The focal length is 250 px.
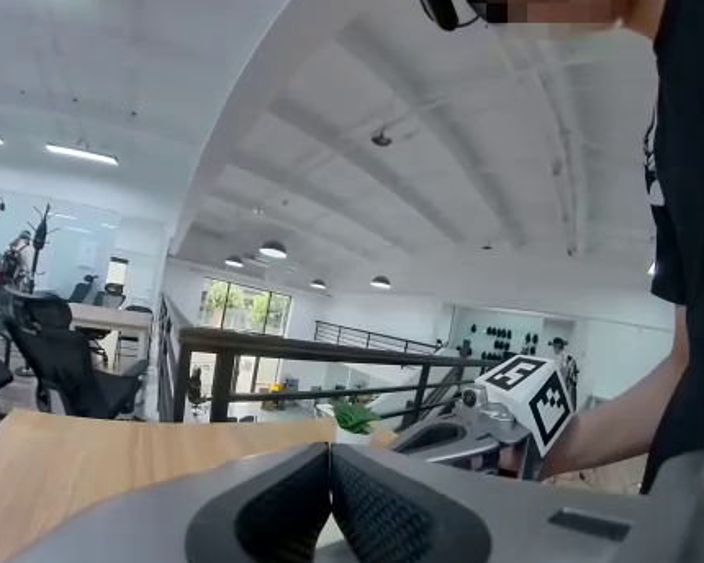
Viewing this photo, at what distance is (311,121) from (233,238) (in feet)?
13.747

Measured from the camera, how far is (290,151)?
401.3 centimetres

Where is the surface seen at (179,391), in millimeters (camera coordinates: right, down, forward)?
(-589, 362, 669)

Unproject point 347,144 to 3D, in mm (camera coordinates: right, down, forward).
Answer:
(-39, -2169, 3769)

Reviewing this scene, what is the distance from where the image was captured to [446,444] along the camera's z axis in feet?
0.609

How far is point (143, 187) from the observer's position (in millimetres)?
3940

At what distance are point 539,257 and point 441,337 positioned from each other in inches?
127.21

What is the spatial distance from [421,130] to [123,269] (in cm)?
592.8

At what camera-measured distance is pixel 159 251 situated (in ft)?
14.614

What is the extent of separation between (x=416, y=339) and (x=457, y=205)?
3.593 m

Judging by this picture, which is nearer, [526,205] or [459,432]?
[459,432]

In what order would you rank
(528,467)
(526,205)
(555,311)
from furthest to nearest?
(555,311) > (526,205) > (528,467)

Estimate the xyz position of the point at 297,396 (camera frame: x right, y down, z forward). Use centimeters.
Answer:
(-24.1, 51.0, 99.7)

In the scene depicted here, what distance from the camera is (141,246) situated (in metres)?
4.251

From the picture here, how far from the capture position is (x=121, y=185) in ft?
12.065

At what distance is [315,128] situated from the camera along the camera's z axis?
3405mm

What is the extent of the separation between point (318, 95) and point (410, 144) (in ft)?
4.866

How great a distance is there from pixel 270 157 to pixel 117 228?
3303 mm

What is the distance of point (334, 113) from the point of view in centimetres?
318.1

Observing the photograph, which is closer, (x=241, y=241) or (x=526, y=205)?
(x=526, y=205)

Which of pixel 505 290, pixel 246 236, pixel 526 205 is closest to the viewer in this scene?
pixel 526 205

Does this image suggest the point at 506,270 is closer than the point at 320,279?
Yes

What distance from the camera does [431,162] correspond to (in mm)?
3880
